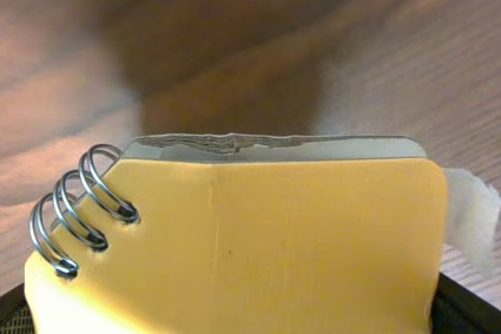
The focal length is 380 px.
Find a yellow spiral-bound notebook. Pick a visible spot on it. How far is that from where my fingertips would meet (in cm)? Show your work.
Where the fingertips would meet: at (239, 289), depth ~ 9.5 cm
Yellow spiral-bound notebook: at (261, 260), depth ~ 7.0 cm
Ahead = object depth - fingertip depth = 7.0 - 9.5 = -2.5 cm
Right of the fingertips ~ 0.4 cm
Down from the fingertips ~ -1.5 cm
Distance = sqrt(ahead**2 + right**2 + down**2) = sqrt((-2.5)**2 + 0.4**2 + (-1.5)**2) = 2.9 cm
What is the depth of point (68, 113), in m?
0.14
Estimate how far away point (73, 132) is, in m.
0.15
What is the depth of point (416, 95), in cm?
14.2
